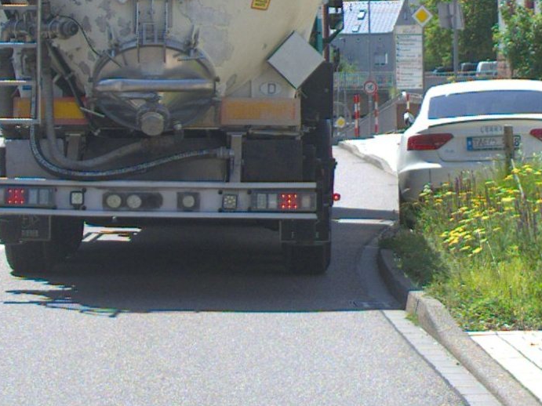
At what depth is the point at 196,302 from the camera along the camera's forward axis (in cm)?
1819

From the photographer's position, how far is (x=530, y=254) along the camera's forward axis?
696 inches

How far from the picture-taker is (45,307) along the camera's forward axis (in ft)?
58.4

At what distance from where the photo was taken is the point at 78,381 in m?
13.4

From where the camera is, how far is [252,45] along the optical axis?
1824cm

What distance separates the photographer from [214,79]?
59.3ft

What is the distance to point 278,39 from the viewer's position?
18.4 m

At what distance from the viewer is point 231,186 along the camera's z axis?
18.0 metres

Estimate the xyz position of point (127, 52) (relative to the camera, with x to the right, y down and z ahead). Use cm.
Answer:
(-97, -101, 1814)

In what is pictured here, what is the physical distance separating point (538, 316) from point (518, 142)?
9.40 m

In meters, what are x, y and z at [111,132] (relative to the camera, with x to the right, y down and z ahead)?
(-1.10, -0.48, 18.55)

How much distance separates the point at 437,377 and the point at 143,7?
518 centimetres

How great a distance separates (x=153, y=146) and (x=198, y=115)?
37 centimetres

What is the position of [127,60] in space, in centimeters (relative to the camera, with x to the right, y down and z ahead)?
(-96, -95, 1799)

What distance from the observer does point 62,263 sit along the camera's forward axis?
2038 cm

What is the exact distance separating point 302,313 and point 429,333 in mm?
1938

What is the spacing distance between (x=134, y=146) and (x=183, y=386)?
566 centimetres

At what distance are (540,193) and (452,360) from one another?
616cm
